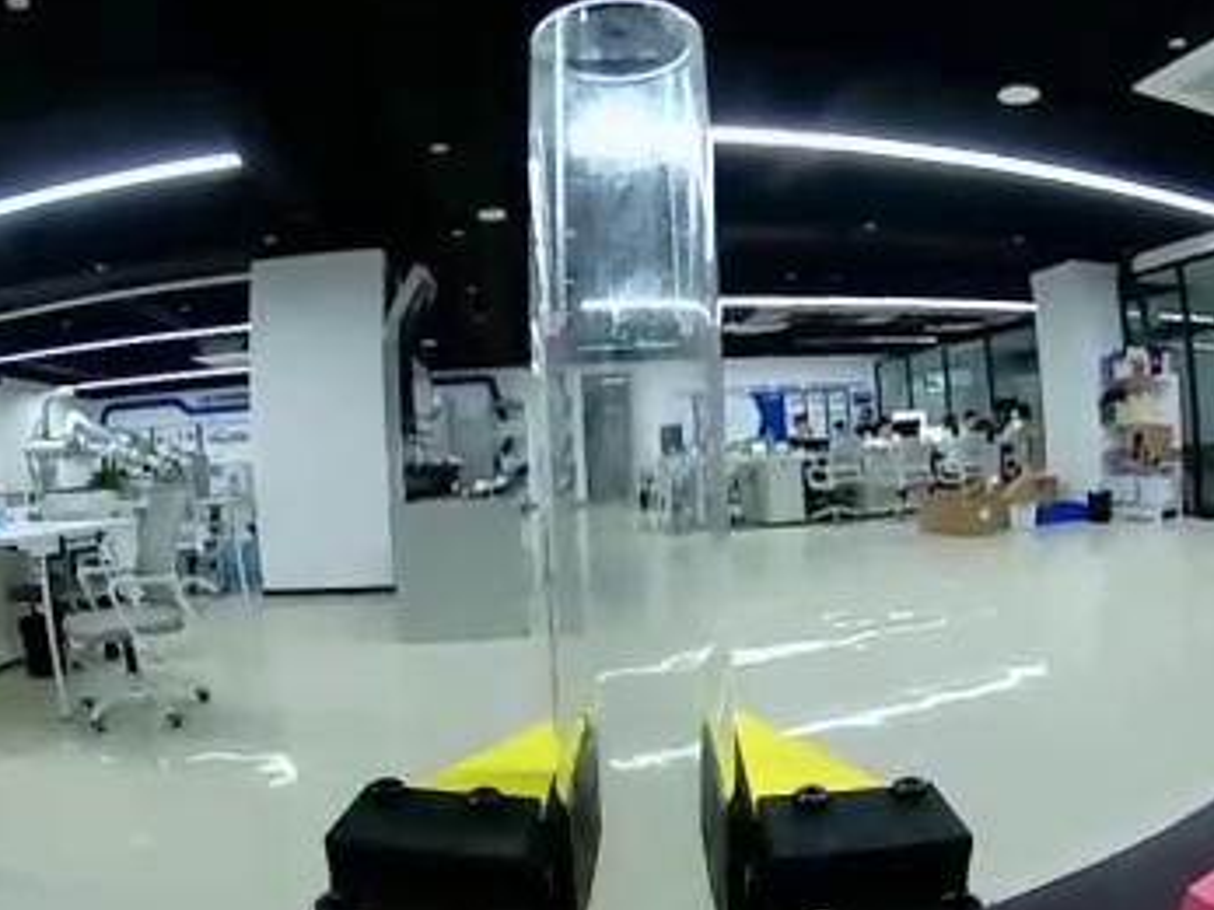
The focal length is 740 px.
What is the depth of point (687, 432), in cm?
8.9
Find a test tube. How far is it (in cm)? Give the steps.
Position in the image: (627, 337)
Edges: (543, 583), (721, 578)
Size in pixels = √((721 - 543)² + (583 - 578)²) = 178 px
True size ≈ 2.2 cm
Distance from the camera = focal length · true size / size in pixels = 740 · 2.2 / 178 = 9.1 cm
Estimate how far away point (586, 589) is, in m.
0.09
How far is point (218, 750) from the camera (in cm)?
205.3
